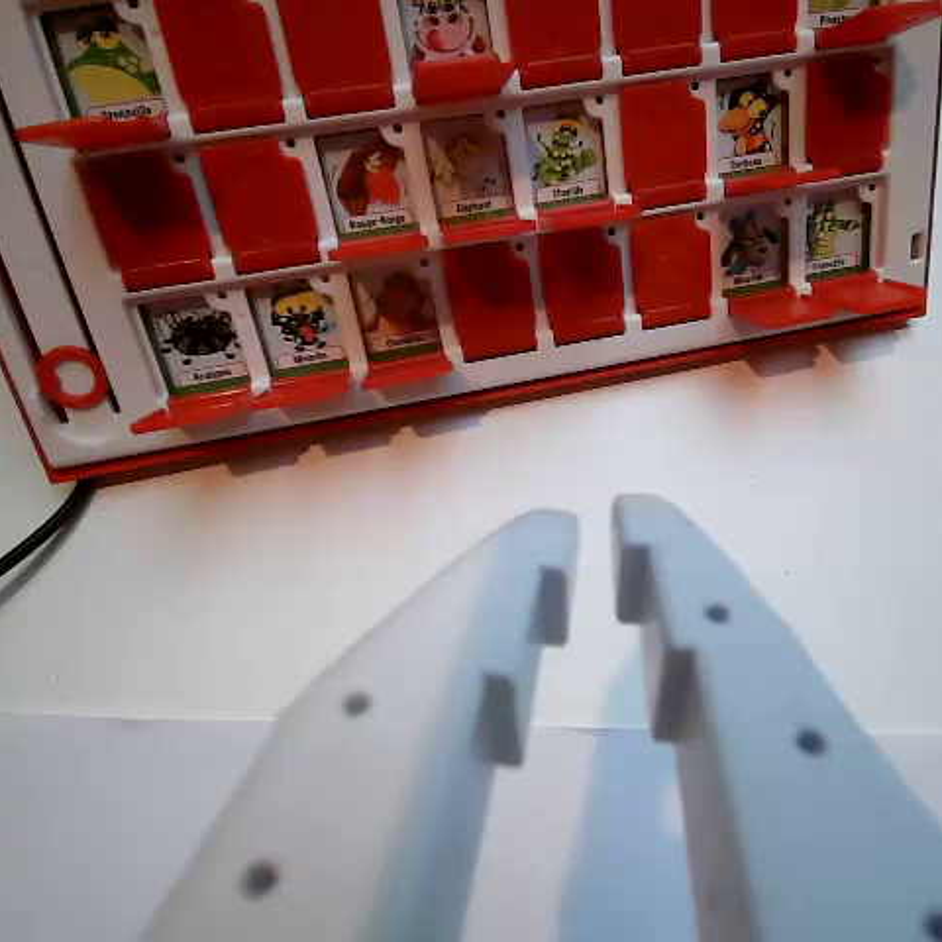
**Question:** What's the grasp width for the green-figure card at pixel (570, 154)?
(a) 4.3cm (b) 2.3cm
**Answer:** b

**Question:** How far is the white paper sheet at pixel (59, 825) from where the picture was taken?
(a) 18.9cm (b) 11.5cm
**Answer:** a

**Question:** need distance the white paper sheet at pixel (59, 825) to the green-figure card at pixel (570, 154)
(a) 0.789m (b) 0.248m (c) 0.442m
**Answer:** b

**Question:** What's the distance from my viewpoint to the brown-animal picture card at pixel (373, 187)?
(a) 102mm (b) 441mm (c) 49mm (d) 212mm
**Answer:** d

